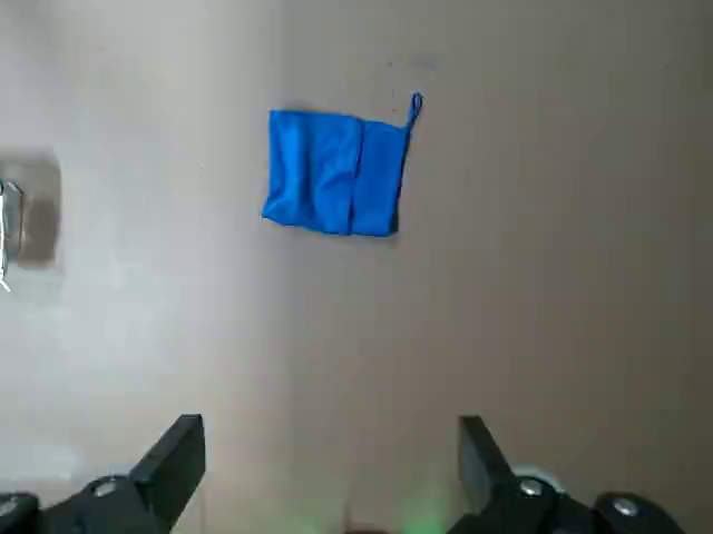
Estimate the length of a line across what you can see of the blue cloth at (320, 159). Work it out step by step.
Real size ≈ 16.8 cm
Edges: (271, 156), (402, 166)
Size in pixels = √((402 − 271)² + (166 − 156)²) = 131 px
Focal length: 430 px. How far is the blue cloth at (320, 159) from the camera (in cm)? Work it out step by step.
Depth = focal length × real size / size in pixels = 430 × 16.8 / 131 = 55.1 cm
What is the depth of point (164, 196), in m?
0.574
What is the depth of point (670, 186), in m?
0.549
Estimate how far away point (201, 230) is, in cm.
58.0
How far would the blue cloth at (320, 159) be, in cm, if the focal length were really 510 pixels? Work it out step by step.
Depth = focal length × real size / size in pixels = 510 × 16.8 / 131 = 65.4 cm
